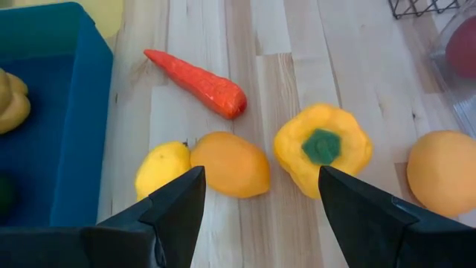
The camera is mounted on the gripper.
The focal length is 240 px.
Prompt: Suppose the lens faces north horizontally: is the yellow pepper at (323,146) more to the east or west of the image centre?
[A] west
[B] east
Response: [B] east

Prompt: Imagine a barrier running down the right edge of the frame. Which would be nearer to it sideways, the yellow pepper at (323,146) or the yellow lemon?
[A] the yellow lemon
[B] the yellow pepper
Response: [B] the yellow pepper

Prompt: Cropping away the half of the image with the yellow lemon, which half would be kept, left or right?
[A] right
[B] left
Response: [A] right

